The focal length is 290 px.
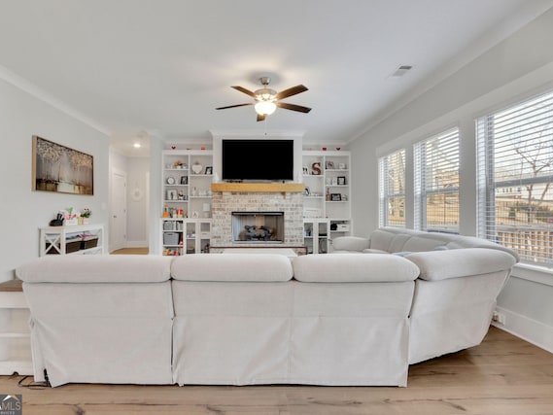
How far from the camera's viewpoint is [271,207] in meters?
5.86

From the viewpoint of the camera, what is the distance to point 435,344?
6.12 ft

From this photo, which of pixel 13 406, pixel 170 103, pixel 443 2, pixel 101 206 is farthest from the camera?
pixel 101 206

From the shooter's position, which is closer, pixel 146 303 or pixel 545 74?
pixel 146 303

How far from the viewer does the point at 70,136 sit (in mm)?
4508

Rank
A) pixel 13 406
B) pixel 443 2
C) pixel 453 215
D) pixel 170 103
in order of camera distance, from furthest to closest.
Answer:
pixel 170 103, pixel 453 215, pixel 443 2, pixel 13 406

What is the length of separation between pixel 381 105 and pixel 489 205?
225cm

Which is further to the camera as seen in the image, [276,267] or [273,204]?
[273,204]

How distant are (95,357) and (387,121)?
190 inches

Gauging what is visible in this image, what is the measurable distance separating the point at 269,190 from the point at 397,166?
7.70 feet

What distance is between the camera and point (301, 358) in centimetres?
167

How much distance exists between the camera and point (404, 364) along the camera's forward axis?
5.58 ft

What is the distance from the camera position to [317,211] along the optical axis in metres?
6.44

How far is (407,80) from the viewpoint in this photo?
3549mm

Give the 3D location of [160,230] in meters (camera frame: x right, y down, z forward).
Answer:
(-2.41, 0.48, 5.99)

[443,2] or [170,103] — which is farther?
[170,103]

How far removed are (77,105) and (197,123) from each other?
1.83 m

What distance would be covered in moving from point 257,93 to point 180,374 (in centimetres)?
296

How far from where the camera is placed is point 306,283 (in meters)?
1.62

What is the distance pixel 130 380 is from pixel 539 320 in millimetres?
2966

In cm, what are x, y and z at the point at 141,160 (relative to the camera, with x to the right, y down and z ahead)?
(-383, -132, 813)

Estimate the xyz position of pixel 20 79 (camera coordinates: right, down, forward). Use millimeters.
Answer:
(-3068, -1539, 3420)

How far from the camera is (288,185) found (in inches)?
226
